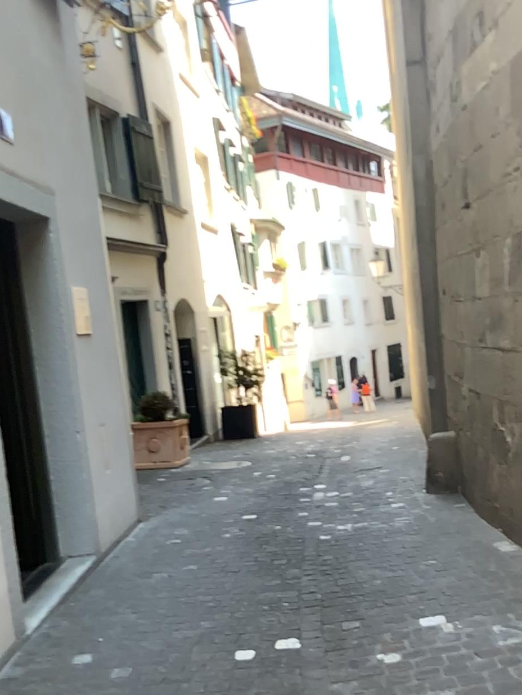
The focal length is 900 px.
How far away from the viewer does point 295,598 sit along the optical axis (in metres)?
4.45

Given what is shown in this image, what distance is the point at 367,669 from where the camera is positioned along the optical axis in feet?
11.1

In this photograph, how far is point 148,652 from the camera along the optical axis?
384 centimetres

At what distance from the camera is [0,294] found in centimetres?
505

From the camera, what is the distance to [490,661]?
3.27 meters

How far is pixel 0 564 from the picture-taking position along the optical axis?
12.9 feet

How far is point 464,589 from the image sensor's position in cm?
420

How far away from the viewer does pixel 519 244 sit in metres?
4.41
